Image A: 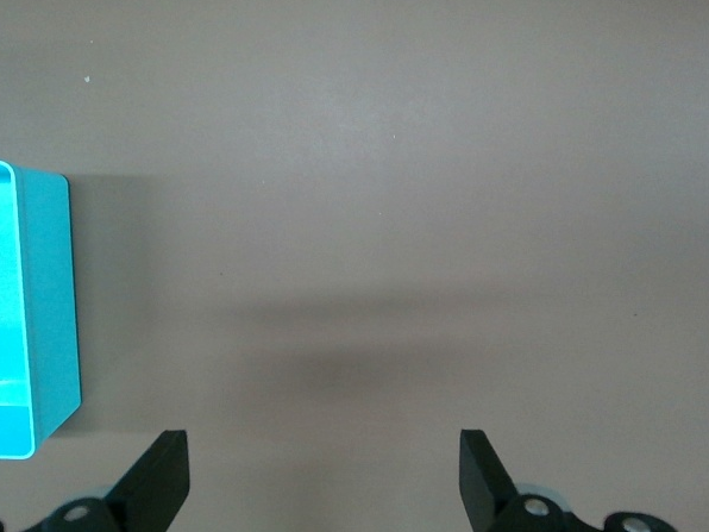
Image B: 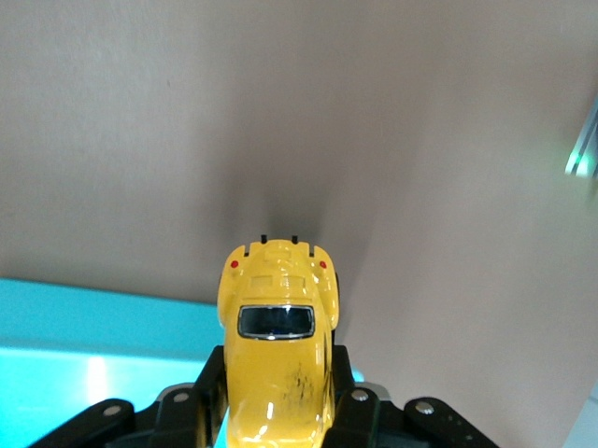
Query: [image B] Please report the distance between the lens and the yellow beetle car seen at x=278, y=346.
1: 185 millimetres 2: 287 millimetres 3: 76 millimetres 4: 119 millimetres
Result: 4
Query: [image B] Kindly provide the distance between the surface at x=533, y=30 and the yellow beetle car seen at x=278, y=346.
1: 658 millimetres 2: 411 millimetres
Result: 2
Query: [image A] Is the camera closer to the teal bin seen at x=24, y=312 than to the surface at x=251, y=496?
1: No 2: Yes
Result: 2
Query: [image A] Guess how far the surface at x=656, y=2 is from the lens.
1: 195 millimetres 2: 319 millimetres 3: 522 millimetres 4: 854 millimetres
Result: 3
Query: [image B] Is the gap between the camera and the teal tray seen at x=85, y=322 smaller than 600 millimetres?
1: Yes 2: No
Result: 1
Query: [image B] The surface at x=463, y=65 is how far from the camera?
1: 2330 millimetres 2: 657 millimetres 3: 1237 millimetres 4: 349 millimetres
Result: 4
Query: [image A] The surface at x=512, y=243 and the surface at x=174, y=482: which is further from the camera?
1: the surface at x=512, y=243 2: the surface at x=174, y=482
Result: 1
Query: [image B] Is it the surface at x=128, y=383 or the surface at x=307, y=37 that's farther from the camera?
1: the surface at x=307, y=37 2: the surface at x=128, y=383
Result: 2
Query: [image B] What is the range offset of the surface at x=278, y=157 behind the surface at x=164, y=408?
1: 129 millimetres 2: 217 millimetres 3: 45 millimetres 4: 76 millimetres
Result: 2
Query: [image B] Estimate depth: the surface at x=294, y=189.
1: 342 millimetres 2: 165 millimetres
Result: 1
